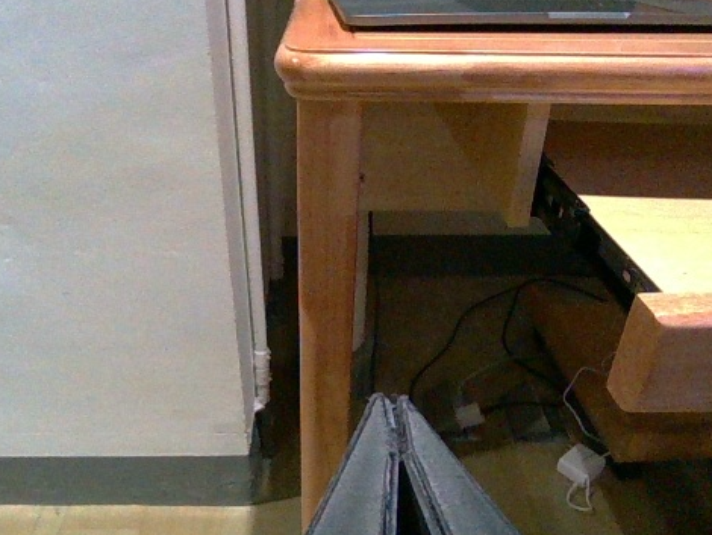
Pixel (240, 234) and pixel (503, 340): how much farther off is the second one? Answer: 24.2 inches.
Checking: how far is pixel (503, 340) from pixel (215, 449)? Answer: 28.8 inches.
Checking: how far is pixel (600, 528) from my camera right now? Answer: 36.7 inches.
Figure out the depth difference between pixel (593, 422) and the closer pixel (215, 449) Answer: 7.3 inches.
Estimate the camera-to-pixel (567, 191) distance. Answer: 14.0 inches.
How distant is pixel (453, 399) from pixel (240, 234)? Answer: 24.5 inches.
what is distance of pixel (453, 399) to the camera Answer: 46.6 inches.
